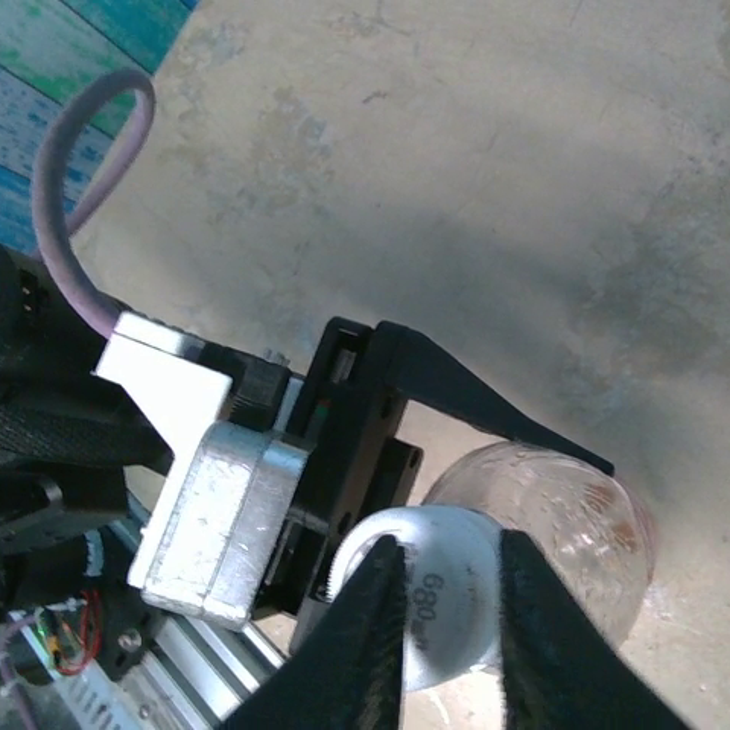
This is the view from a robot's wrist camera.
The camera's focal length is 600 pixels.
1. Seen from the camera, does reaching the bottle at pixel <589, 525> from its left put the hand between the white cap at pixel <450, 543> and the bottle at pixel <589, 525>?
A) no B) yes
B) yes
2. Suppose the white cap at pixel <450, 543> stays put and the bottle at pixel <589, 525> gets nudged toward it. Seen from the camera, does the bottle at pixel <589, 525> slide right or left?
A) left B) right
A) left
3. If the camera moved only as far as the bottle at pixel <589, 525> is away, would it still fall short of the white cap at pixel <450, 543>?
A) no B) yes
A) no
